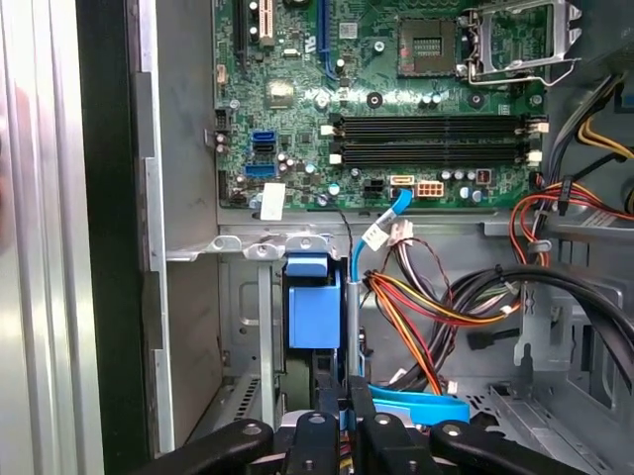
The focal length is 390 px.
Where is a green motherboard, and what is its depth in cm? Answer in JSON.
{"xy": [329, 86], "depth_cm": 29.1}
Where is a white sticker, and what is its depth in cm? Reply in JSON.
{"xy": [273, 195], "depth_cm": 24.2}
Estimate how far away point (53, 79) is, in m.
0.316
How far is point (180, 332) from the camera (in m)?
0.231
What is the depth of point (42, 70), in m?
0.315
